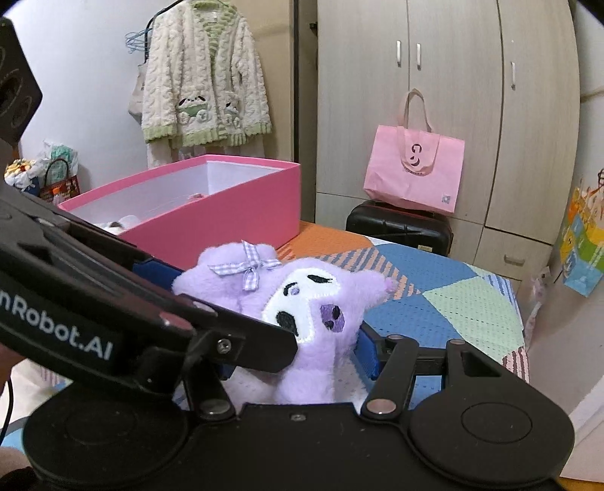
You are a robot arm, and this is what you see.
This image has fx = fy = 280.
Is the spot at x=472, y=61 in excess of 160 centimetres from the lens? No
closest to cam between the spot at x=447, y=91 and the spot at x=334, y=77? The spot at x=447, y=91
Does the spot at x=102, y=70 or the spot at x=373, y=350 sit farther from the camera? The spot at x=102, y=70
